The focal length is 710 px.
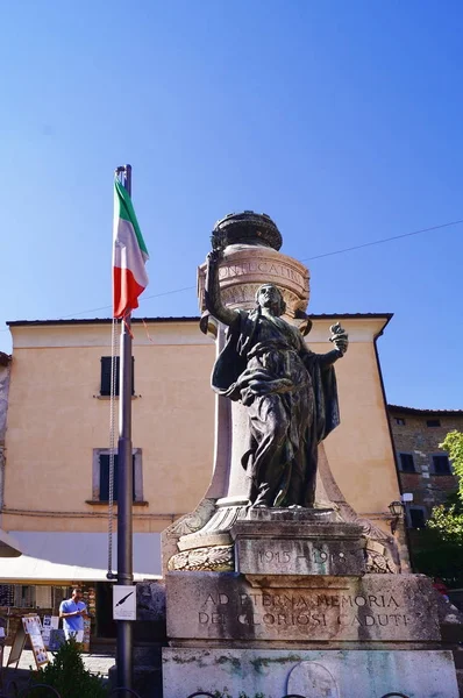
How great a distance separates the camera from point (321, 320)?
2447cm

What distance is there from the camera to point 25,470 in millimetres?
21469

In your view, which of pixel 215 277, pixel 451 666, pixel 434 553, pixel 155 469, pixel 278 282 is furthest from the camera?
pixel 434 553

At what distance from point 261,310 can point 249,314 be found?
0.42 ft

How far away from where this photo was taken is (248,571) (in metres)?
5.18

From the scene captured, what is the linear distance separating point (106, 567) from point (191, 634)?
14.9m

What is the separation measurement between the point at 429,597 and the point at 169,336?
19.0m

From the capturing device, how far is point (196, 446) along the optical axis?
2223 centimetres

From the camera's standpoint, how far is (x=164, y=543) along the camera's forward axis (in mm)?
6488

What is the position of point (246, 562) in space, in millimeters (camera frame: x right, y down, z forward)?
(106, 1563, 5207)

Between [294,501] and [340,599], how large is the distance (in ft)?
3.13

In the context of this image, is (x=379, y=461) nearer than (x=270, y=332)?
No

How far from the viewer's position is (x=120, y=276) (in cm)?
721

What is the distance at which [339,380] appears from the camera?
2383 centimetres

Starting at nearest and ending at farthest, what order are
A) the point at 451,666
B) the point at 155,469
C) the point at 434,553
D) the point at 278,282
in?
1. the point at 451,666
2. the point at 278,282
3. the point at 155,469
4. the point at 434,553

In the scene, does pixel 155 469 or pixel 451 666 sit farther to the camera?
pixel 155 469

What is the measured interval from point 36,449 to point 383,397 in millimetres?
11300

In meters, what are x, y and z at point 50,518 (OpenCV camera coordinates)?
(-5.25, 4.92, 20.66)

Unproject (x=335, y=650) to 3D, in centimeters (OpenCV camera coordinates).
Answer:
(75, 217, 512)

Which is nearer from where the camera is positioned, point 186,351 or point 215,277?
point 215,277

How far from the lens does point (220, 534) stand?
5914 millimetres

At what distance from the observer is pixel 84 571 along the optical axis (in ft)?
61.7

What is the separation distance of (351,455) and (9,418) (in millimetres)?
10841
